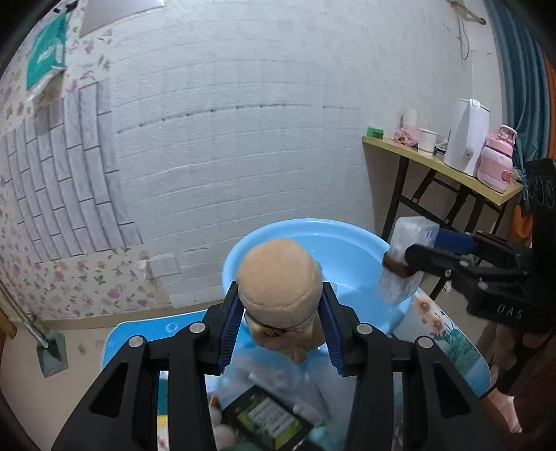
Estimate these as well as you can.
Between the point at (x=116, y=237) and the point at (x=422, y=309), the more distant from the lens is the point at (x=116, y=237).
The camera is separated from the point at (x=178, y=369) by 0.051 metres.
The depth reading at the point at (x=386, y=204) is 0.993 metres.
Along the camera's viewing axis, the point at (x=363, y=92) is 0.639 metres out.
